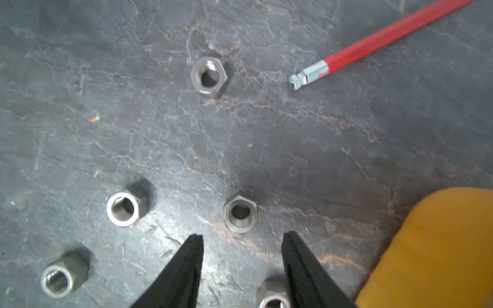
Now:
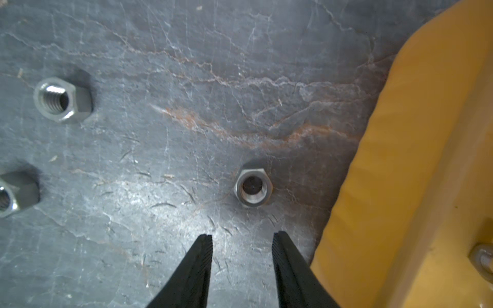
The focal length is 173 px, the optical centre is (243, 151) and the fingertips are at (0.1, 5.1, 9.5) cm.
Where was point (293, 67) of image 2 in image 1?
[322, 203]
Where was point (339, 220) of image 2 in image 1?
out of view
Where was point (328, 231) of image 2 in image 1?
out of view
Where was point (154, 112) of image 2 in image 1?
[198, 221]
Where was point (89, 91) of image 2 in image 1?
[148, 196]
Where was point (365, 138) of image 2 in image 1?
[376, 273]
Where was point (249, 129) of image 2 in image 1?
[276, 248]
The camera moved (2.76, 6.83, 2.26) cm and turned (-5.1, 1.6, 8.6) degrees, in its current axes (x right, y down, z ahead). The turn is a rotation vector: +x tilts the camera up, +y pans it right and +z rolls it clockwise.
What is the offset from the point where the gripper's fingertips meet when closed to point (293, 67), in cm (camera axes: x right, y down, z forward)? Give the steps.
Match in image 1: (322, 203)
Lens distortion: small, but non-square pixels can throw off triangulation
Estimated depth ≈ 11.5 cm
Right of the camera ≈ 3.4 cm
Down from the camera ≈ -5.2 cm
Offset = (right, down, depth) − fingertips = (3.4, -5.2, 11.5) − (0.1, 5.1, 9.5) = (3.3, -10.3, 2.0) cm
If I closed now, would that point be between the fingertips? no
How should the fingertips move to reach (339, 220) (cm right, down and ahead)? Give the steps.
Match in image 1: out of view, so can't triangulate
Estimated depth ≈ 10.9 cm
Right of the camera ≈ 6.1 cm
Down from the camera ≈ 4.1 cm
Offset = (right, down, depth) − fingertips = (6.1, 4.1, 10.9) − (0.1, 5.1, 9.5) = (6.0, -1.0, 1.4) cm
If I closed now, would that point be between the fingertips? no
